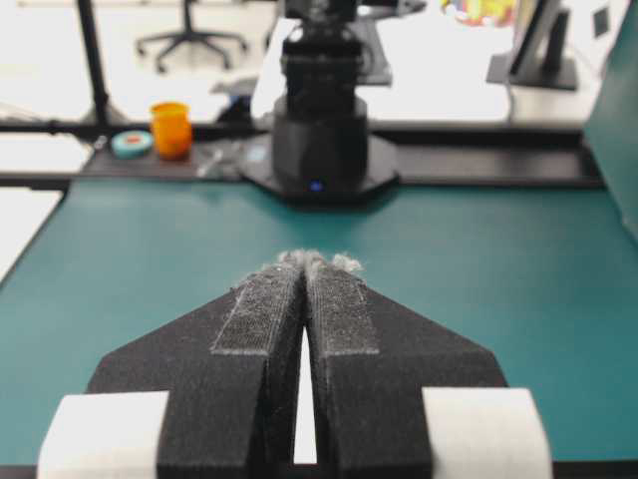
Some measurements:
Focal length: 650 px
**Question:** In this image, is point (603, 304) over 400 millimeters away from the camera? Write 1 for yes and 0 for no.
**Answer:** 1

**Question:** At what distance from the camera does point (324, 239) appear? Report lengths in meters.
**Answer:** 0.730 meters.

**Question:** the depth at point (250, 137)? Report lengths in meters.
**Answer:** 0.948 meters.

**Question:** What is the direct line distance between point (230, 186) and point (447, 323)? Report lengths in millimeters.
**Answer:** 364 millimeters.

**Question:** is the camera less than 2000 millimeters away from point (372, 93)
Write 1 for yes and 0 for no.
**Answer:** 1

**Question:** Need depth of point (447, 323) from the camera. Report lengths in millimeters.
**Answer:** 603 millimeters.

